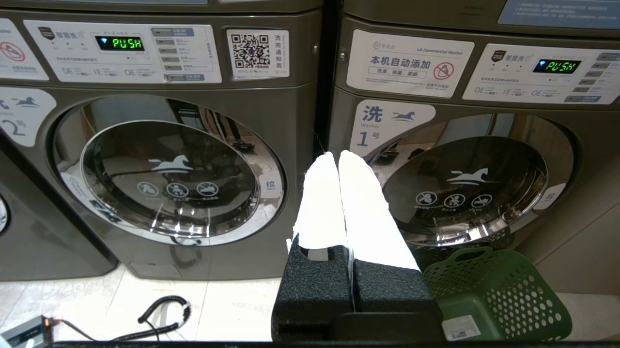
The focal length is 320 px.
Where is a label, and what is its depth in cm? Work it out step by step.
Location: (412, 65)
Edge pixels: (349, 58), (462, 70)
Size in the image = √((462 - 349)² + (70 - 58)²) = 114 px
Real size ≈ 19.0 cm
Distance = focal length × real size / size in the image = 320 × 19.0 / 114 = 53.3 cm
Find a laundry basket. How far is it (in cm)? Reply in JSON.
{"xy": [500, 305], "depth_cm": 111.9}
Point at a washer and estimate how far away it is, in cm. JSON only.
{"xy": [166, 139], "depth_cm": 68.3}
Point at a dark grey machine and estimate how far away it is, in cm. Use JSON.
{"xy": [50, 248], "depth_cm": 101.1}
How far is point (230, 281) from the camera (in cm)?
121.2
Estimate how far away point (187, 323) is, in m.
1.106
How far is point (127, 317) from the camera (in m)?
1.108
